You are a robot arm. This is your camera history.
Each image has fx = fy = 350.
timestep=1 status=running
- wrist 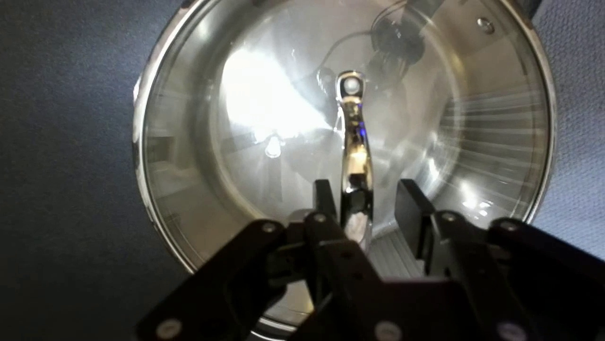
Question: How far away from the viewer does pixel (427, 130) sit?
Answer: ~12 in.

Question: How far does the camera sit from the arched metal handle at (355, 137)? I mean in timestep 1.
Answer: ~6 in.

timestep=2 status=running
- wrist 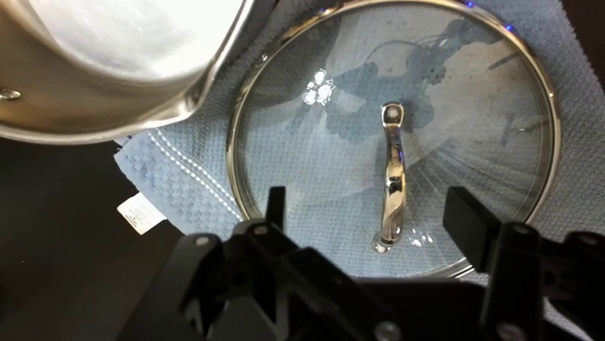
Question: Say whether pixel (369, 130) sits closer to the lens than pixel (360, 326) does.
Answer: No.

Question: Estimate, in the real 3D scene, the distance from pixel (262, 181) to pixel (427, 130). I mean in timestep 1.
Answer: ~6 in.

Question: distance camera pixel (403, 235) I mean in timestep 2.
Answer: ~12 in.

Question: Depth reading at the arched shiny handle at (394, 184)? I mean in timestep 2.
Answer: ~11 in.

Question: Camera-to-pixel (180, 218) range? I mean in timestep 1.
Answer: ~10 in.

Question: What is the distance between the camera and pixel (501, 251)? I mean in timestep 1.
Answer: ~5 in.

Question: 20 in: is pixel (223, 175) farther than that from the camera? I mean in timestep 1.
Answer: No.

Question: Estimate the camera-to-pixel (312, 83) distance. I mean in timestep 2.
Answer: ~10 in.

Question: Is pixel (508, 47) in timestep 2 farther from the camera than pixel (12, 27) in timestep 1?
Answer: No.

